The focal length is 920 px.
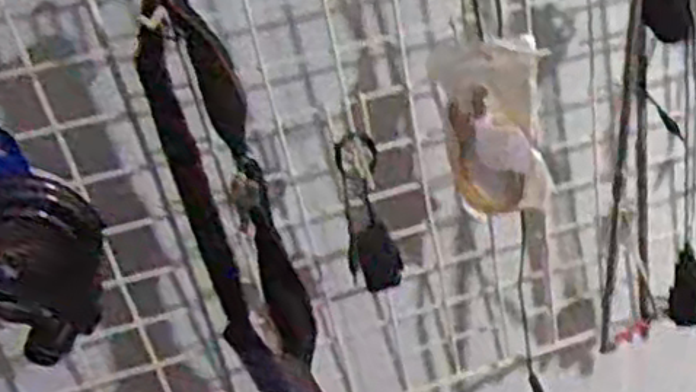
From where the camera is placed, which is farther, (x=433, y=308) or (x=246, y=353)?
(x=433, y=308)

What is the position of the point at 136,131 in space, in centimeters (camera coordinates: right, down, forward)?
(-13.9, -4.4, 64.5)

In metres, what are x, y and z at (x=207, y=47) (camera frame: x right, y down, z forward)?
(-0.086, -0.094, 0.593)

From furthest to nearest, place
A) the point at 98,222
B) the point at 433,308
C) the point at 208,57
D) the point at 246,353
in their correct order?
the point at 433,308 → the point at 246,353 → the point at 98,222 → the point at 208,57

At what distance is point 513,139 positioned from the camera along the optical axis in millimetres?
677

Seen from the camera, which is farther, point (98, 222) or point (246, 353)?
point (246, 353)

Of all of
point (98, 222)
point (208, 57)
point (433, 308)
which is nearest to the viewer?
point (208, 57)

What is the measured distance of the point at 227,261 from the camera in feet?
2.345

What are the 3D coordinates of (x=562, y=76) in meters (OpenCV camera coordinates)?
(0.177, -0.098, 0.740)

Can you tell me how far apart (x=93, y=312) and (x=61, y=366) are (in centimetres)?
8.9

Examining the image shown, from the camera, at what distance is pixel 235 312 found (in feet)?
2.410

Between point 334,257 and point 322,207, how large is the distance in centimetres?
4.6

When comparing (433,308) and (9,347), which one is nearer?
(9,347)

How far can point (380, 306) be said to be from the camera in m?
0.808

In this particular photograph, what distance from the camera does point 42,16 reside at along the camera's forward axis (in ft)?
2.085

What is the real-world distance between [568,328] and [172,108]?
0.449 meters

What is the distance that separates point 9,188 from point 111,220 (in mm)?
69

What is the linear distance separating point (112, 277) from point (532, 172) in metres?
0.312

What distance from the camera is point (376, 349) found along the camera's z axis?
827 mm

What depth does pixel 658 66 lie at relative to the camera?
29.72 inches

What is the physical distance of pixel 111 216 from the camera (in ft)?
2.217

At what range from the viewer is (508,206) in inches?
27.88

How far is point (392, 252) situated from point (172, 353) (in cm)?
18.7
